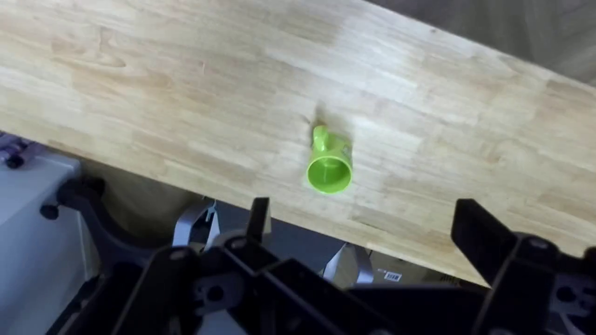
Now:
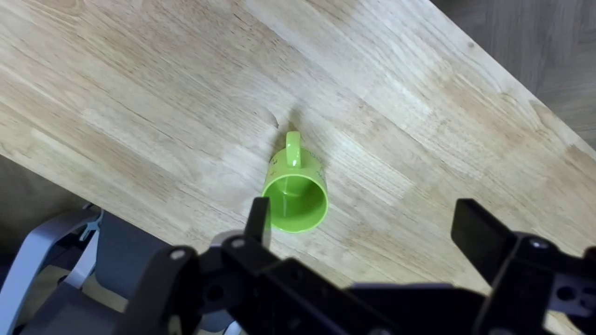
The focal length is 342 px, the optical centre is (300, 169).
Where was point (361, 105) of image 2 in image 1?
[364, 94]
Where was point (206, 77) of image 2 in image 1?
[254, 103]
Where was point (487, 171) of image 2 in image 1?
[480, 117]
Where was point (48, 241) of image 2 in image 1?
[188, 226]
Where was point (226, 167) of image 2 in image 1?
[283, 157]
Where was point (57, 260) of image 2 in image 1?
[195, 238]
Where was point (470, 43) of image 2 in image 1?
[432, 30]
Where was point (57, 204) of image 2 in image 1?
[182, 198]
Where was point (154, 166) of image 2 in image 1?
[238, 166]
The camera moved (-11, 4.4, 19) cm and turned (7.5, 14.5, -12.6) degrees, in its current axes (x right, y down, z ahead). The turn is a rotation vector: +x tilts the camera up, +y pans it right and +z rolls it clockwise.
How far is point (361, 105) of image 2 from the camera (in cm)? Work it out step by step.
Match in image 1: (364, 94)
Lens distortion: small
Without the rotation = (364, 94) rotated by (-7.5, -14.5, 12.6) degrees = (286, 146)
Shift in x = 286 - 361 = -75 px
Pixels from centre = 286 - 300 = -14 px
Depth = (focal length * move right - pixels from centre * move ahead) / shift = (342 * (-11) - (-14) * 19) / (-75) = (-3762 - (-266)) / (-75) = -3496 / (-75) = 46.6 cm
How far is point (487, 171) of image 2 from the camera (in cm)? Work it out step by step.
Match in image 1: (480, 117)
Lens distortion: small
Without the rotation = (480, 117) rotated by (-7.5, -14.5, 12.6) degrees = (382, 192)
Shift in x = 382 - 487 = -105 px
Pixels from centre = 382 - 300 = 82 px
Depth = (focal length * move right - pixels from centre * move ahead) / shift = (342 * (-11) - 82 * 19) / (-105) = (-3762 - 1558) / (-105) = -5320 / (-105) = 50.7 cm
